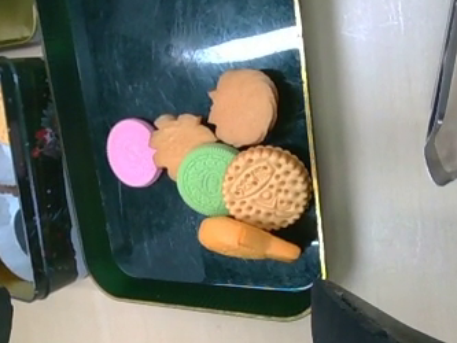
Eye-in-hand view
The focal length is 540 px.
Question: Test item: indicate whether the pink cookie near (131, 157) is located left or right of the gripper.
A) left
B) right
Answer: A

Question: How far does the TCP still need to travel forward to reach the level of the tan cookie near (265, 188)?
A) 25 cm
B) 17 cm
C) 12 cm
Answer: C

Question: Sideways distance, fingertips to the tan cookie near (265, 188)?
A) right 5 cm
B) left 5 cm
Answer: A

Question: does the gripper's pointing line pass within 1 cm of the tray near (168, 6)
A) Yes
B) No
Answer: B

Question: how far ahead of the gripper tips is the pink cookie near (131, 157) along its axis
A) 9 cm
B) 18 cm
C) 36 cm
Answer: B

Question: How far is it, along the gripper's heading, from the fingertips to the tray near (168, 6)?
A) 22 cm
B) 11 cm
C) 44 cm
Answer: A

